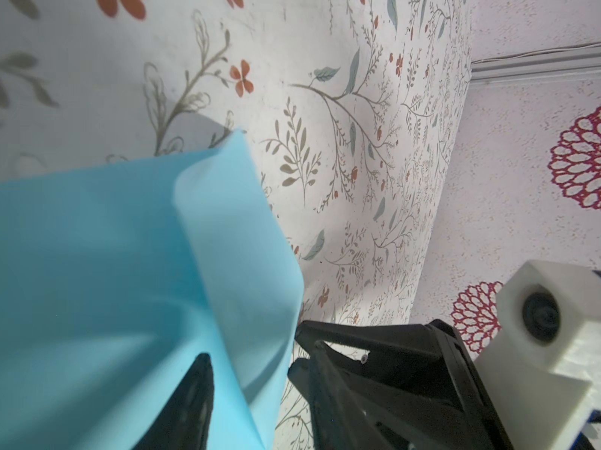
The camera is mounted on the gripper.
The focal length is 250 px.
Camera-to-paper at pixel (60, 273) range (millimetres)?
Approximately 58 mm

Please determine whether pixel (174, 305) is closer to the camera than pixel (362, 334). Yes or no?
Yes

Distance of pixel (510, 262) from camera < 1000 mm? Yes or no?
Yes

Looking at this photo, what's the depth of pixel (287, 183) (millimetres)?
Approximately 135 mm

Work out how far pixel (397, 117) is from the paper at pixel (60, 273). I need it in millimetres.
Approximately 283 mm

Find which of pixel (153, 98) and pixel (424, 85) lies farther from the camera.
Pixel (424, 85)

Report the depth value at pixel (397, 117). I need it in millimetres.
Approximately 266 mm

